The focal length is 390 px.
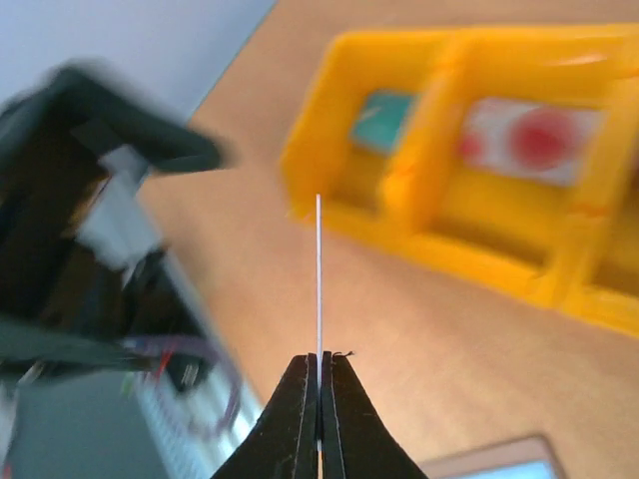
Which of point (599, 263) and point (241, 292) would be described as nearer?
point (599, 263)

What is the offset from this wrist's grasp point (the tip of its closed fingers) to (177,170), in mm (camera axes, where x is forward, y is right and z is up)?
(106, -72, 68)

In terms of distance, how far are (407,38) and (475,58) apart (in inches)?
2.32

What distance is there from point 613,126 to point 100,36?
594 millimetres

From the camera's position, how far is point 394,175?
0.289 metres

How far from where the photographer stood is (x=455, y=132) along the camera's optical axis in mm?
314

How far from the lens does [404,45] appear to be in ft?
1.087

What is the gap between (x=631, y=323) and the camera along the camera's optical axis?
0.227m

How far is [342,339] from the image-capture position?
0.362 meters

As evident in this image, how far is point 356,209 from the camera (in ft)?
1.277

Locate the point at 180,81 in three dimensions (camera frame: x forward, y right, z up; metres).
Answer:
(0.627, -0.219, 0.249)

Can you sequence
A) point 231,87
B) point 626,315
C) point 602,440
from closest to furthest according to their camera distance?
point 626,315 → point 602,440 → point 231,87

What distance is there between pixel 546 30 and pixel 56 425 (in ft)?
2.370

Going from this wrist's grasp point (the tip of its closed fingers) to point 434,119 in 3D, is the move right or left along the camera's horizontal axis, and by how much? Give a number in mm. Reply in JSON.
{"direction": "right", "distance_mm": 85}

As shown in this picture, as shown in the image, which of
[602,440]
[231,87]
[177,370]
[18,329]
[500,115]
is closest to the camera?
[18,329]

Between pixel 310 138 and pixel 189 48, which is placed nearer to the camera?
pixel 310 138

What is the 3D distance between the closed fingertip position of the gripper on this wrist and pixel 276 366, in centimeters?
31.4

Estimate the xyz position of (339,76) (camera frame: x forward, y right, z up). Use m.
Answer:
(0.369, 0.022, 0.151)

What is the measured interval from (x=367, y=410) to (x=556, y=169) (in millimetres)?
285

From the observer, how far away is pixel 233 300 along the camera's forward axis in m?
0.446

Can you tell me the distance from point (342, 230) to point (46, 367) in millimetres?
246

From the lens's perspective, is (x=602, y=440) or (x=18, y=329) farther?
(x=602, y=440)

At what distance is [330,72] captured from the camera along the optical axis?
35.9 centimetres

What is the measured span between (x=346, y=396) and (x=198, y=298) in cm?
43.5

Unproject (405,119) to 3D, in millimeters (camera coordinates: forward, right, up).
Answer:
(369, 84, 110)

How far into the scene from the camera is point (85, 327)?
35.6 cm

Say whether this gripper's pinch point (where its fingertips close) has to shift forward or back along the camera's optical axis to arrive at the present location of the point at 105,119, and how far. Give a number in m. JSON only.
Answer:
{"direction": "forward", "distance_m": 0.080}
